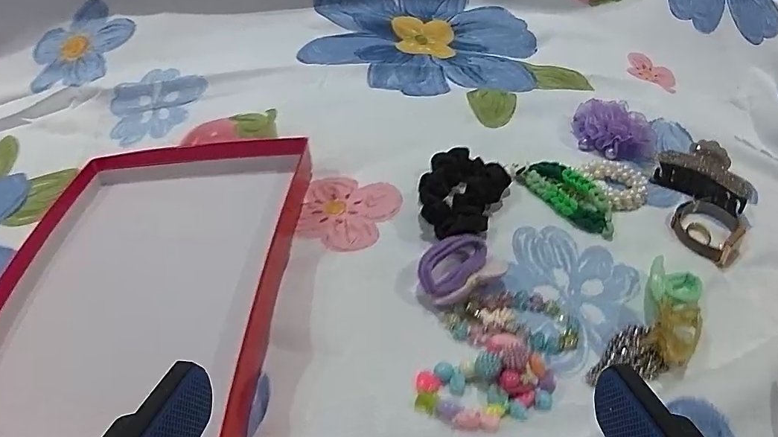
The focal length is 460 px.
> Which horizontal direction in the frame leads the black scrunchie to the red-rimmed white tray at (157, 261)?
Left
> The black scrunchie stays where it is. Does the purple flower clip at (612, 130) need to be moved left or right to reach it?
Left
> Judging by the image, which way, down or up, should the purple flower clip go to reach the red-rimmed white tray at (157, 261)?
Down
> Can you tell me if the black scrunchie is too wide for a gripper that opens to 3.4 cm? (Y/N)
Y
